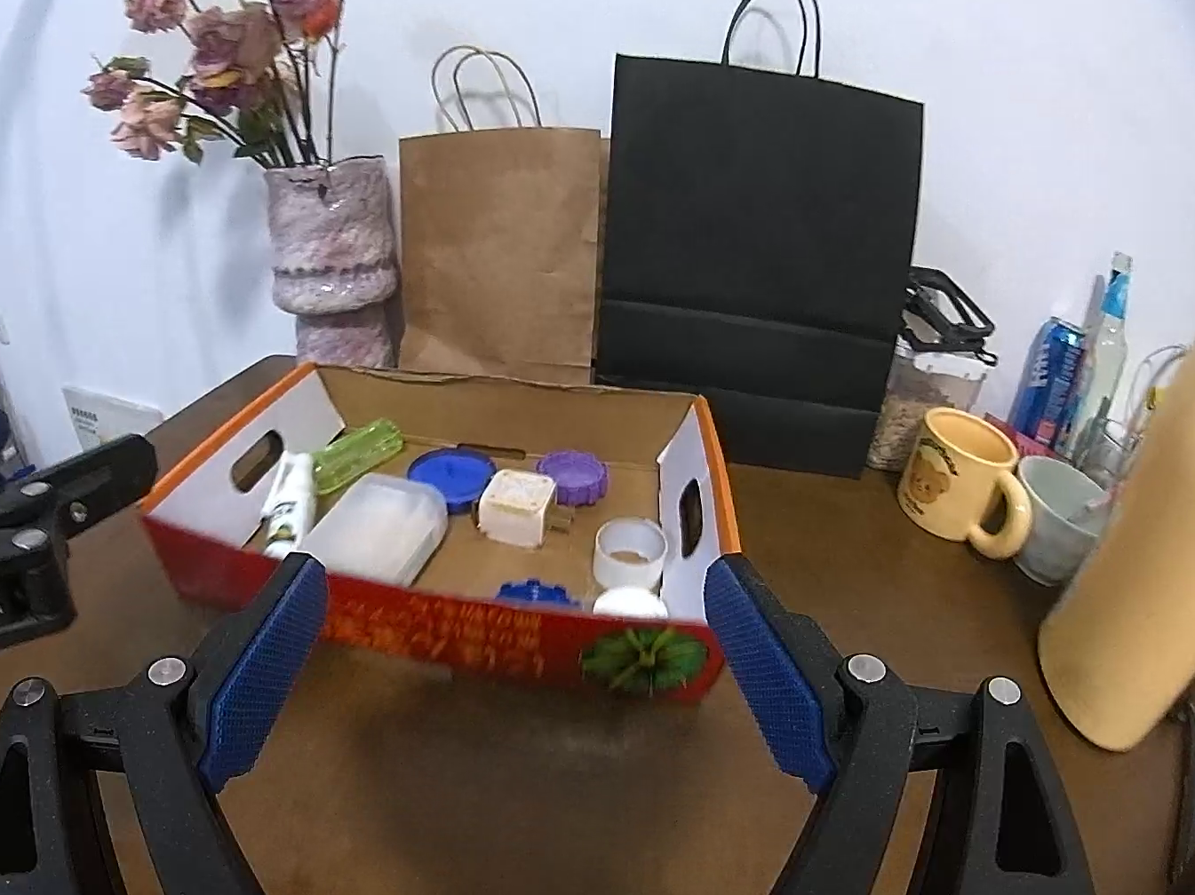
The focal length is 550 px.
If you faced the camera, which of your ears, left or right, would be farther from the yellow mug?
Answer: right
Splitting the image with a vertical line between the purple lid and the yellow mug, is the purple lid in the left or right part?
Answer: left
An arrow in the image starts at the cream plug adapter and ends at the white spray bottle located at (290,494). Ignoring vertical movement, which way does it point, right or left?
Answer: left
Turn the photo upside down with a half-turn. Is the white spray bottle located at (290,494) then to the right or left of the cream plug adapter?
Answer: right
